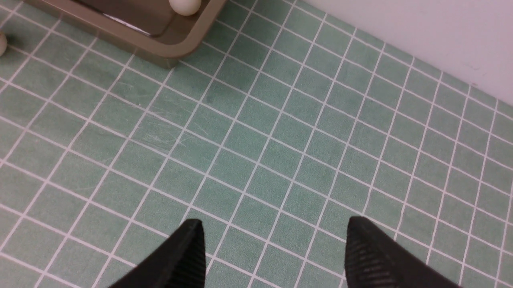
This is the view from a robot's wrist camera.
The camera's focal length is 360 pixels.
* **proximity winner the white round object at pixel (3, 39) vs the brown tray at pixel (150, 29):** The white round object
